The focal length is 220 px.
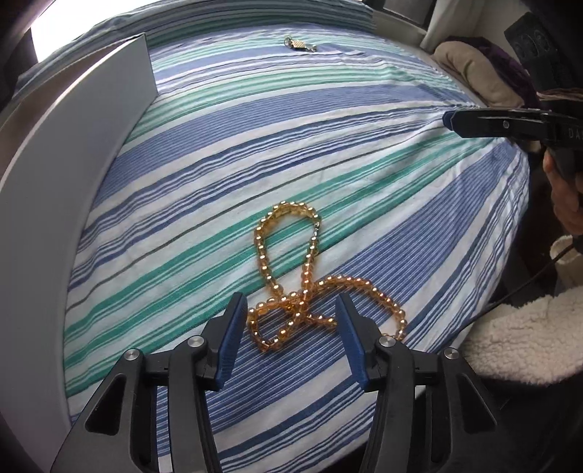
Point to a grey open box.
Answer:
[73, 164]

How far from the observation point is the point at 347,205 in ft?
0.582

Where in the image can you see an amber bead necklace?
[299, 287]

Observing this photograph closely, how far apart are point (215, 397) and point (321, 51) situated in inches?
21.39

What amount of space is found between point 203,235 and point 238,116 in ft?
0.464

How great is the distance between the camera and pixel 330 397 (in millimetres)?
117

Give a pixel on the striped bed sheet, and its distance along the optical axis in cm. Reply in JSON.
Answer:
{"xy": [292, 153], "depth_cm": 19.4}

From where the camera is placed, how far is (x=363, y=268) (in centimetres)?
15.7

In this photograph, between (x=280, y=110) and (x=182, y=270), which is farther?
(x=280, y=110)

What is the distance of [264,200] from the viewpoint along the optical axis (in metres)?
0.169

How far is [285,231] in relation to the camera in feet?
0.527

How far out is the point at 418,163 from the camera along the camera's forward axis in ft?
0.710

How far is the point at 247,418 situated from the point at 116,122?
0.281 metres

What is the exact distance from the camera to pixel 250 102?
0.222 metres

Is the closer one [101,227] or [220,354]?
[220,354]

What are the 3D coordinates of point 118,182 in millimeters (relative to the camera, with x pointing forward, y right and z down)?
(159, -159, -55)

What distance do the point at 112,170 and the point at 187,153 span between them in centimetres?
8.4

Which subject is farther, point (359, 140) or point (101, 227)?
point (359, 140)

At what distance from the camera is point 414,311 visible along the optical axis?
148 mm

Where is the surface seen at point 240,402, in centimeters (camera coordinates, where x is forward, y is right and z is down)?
(10.9, -3.0, 9.8)

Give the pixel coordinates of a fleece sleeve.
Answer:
(521,346)
